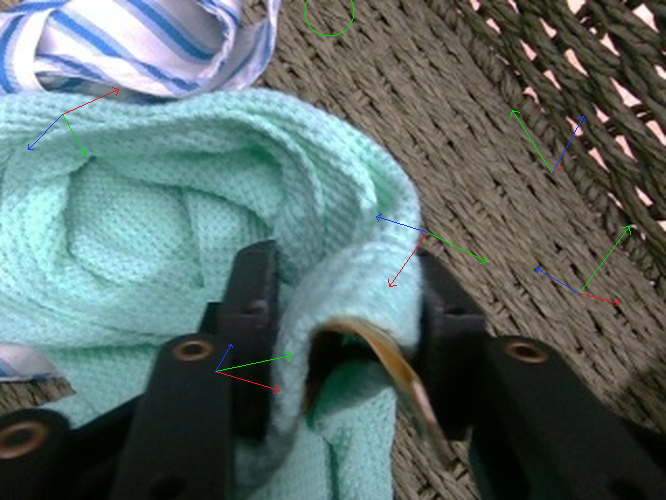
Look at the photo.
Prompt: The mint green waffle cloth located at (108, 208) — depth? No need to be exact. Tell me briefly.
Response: Somewhere near 4 inches.

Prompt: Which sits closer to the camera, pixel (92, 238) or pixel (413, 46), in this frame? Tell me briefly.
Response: The nearer one is pixel (92, 238).

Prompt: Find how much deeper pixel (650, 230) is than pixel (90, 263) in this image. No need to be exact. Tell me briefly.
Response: It's 2 inches farther away.

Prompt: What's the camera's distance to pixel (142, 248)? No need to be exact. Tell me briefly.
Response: Somewhere near 4 inches.

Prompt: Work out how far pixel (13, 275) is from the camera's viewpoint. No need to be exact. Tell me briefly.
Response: Pixel (13, 275) sits about 3 inches away.

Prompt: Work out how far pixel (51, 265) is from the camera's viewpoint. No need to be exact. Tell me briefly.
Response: Somewhere near 4 inches.

